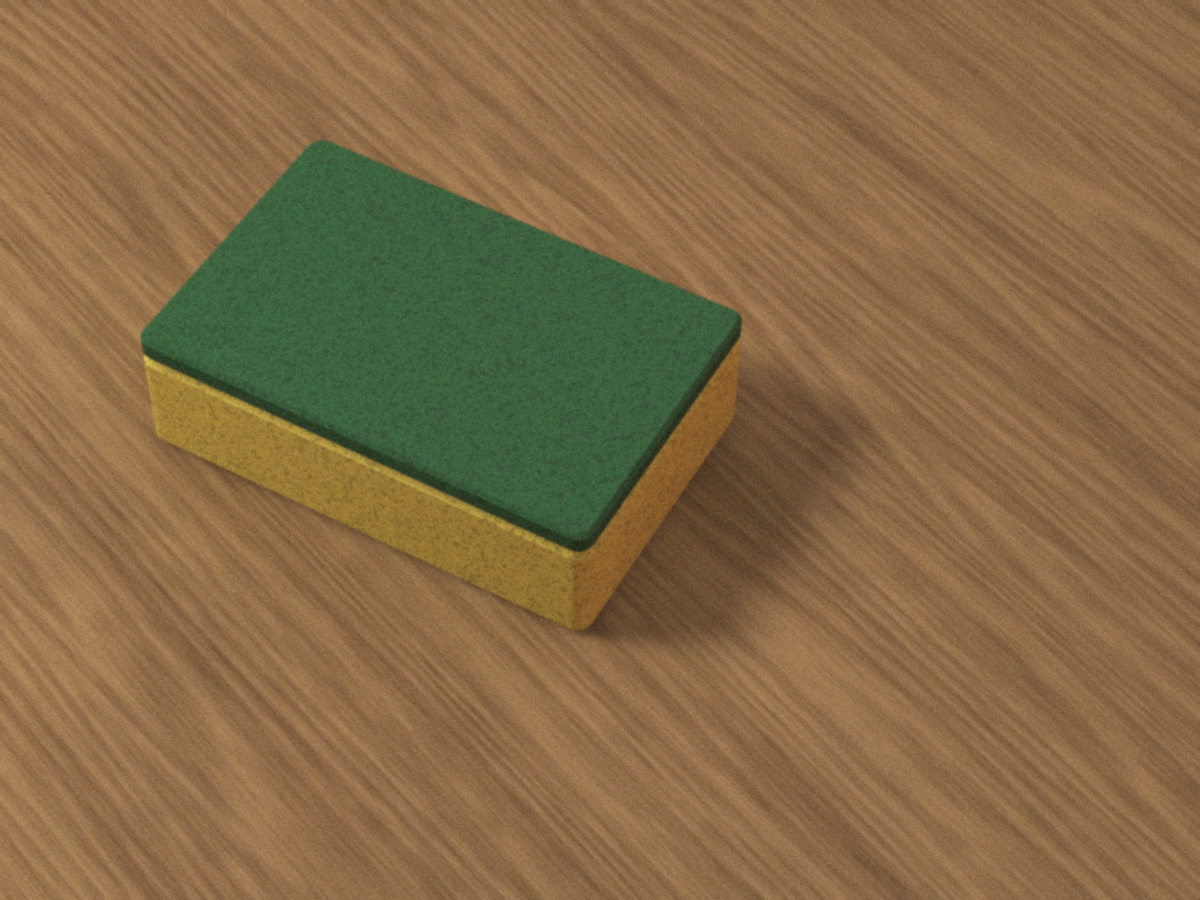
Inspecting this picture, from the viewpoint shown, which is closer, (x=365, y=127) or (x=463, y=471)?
(x=463, y=471)

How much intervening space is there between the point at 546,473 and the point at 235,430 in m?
0.08

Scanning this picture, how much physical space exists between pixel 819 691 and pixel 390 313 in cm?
12.6

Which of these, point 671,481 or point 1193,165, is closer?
point 671,481

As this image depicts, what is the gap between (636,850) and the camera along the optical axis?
1.842 feet

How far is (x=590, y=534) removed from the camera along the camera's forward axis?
0.57m

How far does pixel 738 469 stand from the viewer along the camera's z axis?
62.6cm

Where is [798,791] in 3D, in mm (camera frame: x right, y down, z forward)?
(42, 72, 571)

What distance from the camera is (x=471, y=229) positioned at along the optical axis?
62.4 cm

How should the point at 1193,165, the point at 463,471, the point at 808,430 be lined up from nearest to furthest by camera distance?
1. the point at 463,471
2. the point at 808,430
3. the point at 1193,165

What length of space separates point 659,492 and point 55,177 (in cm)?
18.6

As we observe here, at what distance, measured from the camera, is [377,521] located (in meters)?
0.60

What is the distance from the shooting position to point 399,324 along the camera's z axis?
60.5 cm

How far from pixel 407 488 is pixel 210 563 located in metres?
0.05

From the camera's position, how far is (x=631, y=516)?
1.935 feet

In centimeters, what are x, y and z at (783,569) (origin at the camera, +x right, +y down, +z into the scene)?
(4.1, 2.7, 60.8)

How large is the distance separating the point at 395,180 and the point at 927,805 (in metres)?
0.19

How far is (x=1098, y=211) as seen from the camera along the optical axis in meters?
0.68

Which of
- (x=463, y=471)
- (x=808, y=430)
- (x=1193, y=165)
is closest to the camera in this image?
(x=463, y=471)

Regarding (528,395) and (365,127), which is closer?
(528,395)

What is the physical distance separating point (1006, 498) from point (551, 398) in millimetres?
110

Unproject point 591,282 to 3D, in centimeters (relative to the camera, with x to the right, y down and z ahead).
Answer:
(-0.2, -3.8, 61.4)

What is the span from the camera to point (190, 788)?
0.57m
